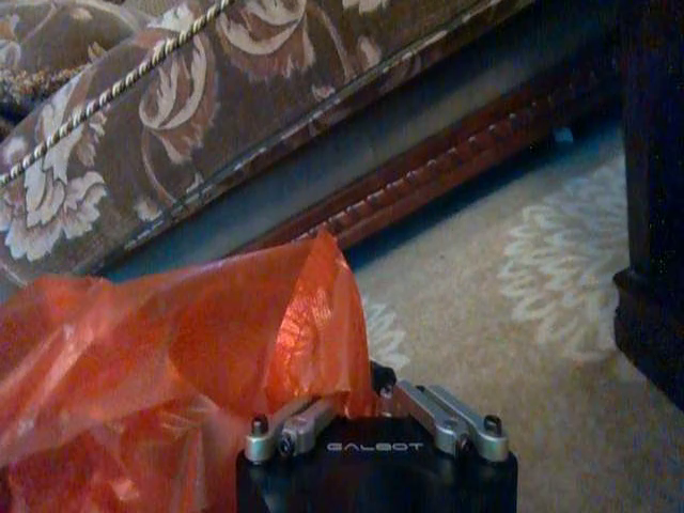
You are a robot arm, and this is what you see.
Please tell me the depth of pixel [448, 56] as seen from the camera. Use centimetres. The camera is 60.0 cm from pixel [448, 56].
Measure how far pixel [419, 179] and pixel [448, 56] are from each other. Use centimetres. Approximately 16.5 cm.
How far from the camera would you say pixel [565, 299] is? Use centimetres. 46.6 cm from the camera.
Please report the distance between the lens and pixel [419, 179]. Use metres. I'd say 0.650 m.
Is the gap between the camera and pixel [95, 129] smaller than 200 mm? nope
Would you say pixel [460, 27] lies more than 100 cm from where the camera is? nope
